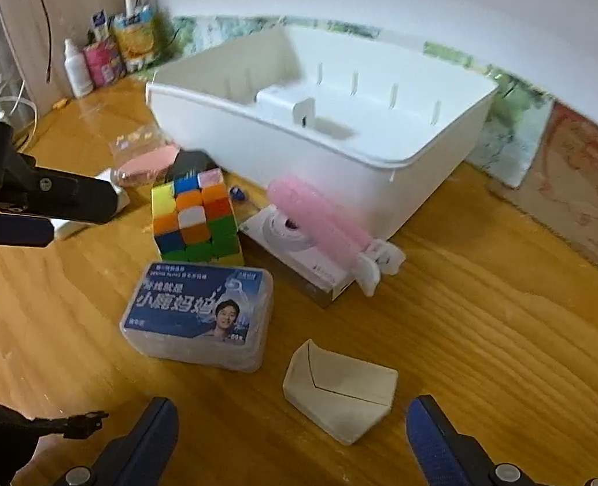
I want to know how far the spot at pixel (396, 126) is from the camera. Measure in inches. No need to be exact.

The depth is 16 in.

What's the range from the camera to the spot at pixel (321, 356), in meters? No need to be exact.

Approximately 0.19 m.

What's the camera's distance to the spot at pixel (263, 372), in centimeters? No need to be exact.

The depth is 21 cm.

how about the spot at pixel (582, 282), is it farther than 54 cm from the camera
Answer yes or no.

no

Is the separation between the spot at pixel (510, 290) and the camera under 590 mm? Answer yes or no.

yes

